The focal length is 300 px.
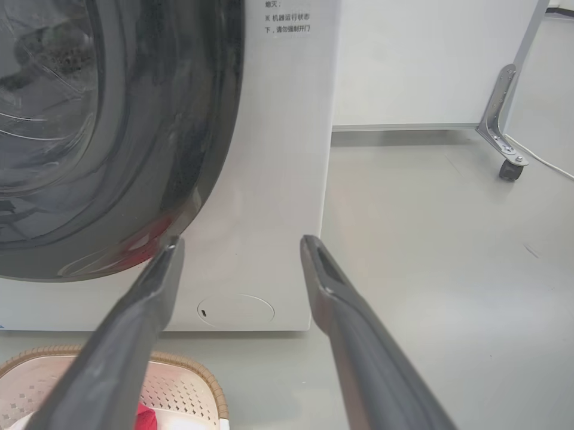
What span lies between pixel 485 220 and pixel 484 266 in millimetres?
141

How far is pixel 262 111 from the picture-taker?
23.6cm

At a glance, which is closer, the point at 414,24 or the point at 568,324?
the point at 568,324

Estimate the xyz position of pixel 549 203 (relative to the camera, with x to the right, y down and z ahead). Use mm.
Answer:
(578, -25, 701)

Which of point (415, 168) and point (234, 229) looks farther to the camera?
point (415, 168)

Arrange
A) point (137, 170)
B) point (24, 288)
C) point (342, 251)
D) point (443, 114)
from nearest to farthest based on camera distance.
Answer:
1. point (137, 170)
2. point (24, 288)
3. point (342, 251)
4. point (443, 114)

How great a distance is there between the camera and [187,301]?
1.266 feet

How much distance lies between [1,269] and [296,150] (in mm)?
335

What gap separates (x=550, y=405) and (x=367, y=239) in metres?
0.358

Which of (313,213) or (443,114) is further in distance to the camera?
(443,114)

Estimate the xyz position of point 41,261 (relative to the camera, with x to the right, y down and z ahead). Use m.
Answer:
(-0.254, 0.047, 0.273)

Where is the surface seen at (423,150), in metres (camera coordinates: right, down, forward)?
(0.387, -0.184, 0.903)

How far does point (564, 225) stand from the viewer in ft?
2.114

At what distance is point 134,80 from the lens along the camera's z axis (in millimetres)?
200

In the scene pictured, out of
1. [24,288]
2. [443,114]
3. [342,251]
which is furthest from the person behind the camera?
[443,114]

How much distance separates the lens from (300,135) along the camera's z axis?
25.2 cm

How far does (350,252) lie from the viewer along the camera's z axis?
59.5 cm

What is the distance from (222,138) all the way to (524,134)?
106.6 cm

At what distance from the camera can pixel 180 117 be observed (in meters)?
0.209

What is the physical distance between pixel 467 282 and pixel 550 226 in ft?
0.873

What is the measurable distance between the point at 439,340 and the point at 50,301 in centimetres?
57.6

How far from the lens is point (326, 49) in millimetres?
216

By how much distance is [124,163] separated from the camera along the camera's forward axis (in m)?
0.230
